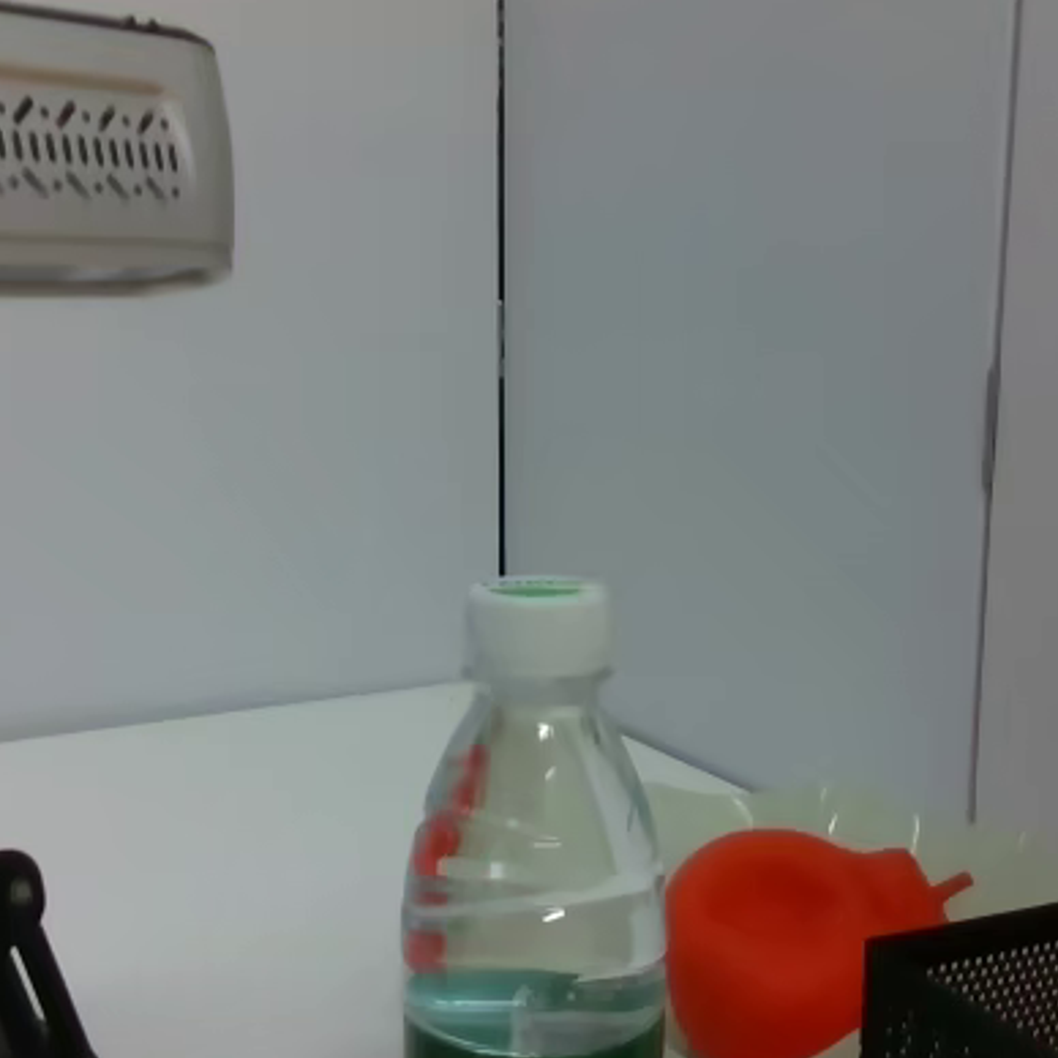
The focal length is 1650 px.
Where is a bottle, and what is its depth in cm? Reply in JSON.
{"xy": [530, 909], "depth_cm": 35.1}
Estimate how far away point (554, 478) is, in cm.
93.9
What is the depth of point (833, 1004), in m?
0.479
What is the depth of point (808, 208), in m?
0.719
